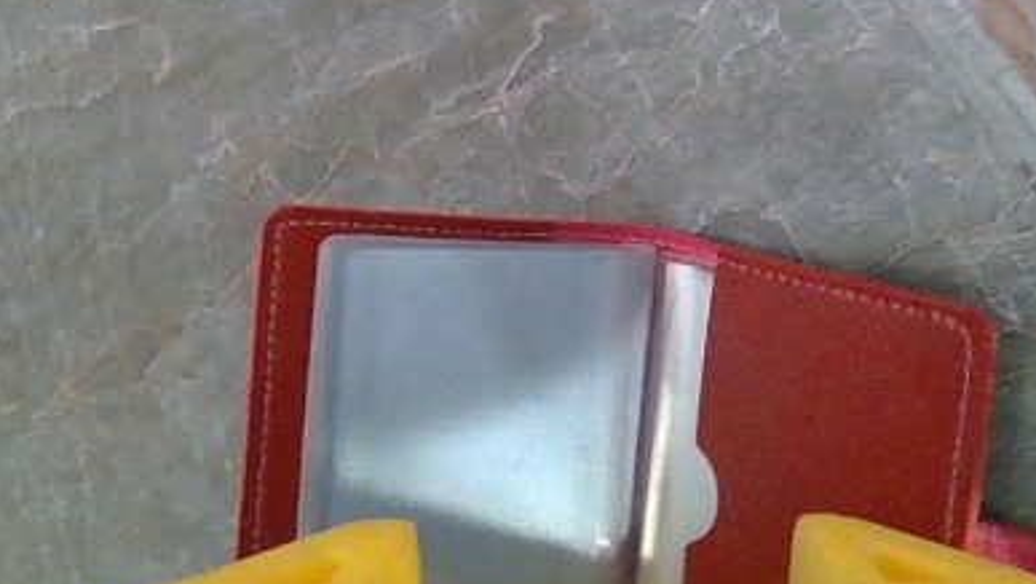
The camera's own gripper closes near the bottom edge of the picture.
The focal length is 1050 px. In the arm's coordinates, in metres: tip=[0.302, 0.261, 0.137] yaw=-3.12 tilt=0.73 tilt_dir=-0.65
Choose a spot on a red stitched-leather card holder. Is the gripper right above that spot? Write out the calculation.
Red stitched-leather card holder: pixel (847, 387)
Going straight down, the gripper lands at: (957, 363)
Error right in the picture ~ -0.021 m
Error up in the picture ~ -0.008 m
Picture right, in the arm's axes = (cos(yaw), sin(yaw)) = (cos(-3.12), sin(-3.12)) = (-1.000, -0.022)
Picture up, in the arm's axes = (-sin(yaw), cos(yaw)) = (0.022, -1.000)
Move = error right * picture right + error up * picture up = -0.021 * (-1.000, -0.022) + (-0.008) * (0.022, -1.000) = (0.021, 0.008) m
New position = tip + move = (0.302, 0.261) + (0.021, 0.008) = (0.323, 0.269) m
Length of the move = sqrt(0.021**2 + 0.008**2) = 0.022 m
Lined up (within 0.02 m)? 0.022 >= 0.02, so no
